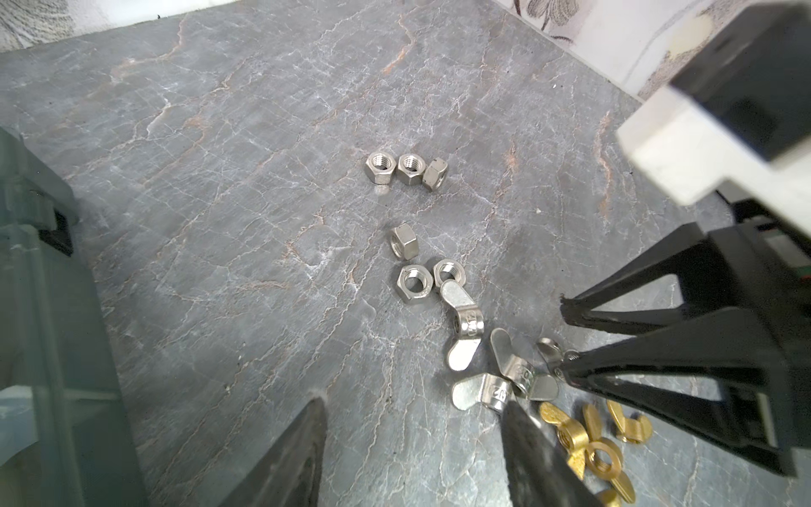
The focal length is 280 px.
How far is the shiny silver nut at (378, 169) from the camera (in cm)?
23.8
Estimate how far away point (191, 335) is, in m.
0.16
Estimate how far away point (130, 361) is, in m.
0.15
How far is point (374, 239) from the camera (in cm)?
21.3
